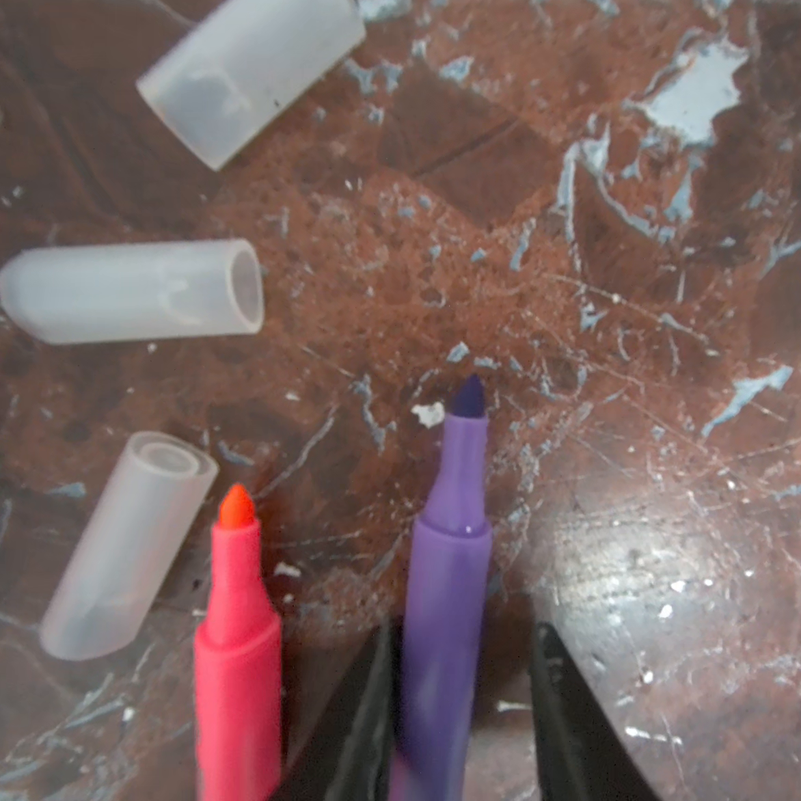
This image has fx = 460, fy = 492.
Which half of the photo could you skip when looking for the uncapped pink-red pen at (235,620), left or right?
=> Right.
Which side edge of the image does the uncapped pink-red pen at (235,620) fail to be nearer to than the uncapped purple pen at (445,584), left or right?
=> Right.
